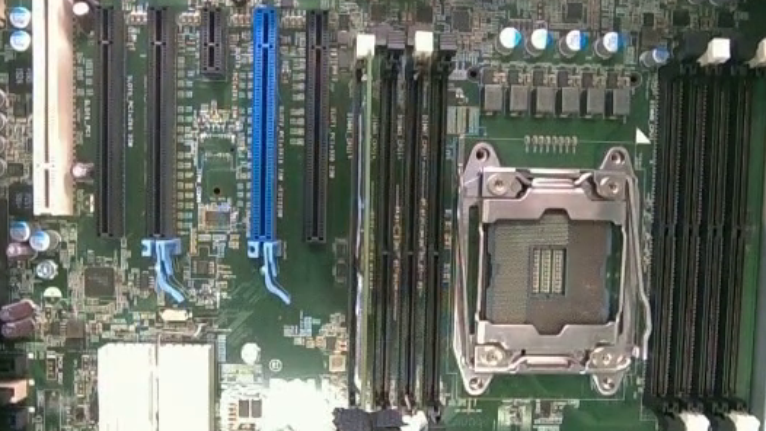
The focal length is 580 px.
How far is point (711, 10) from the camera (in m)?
0.233
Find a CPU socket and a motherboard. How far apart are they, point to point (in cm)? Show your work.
CPU socket: pixel (548, 275), depth ≈ 23.4 cm
Motherboard: pixel (420, 159), depth ≈ 23.1 cm
Gap in the image plane ≈ 7.1 cm
Depth gap = 23.4 - 23.1 = 0.3 cm
Straight-line distance = √(gap in the image plane² + depth gap²) = √(7.1² + 0.3²) = 7.1 cm
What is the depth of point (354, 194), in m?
0.232
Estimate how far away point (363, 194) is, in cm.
23.1
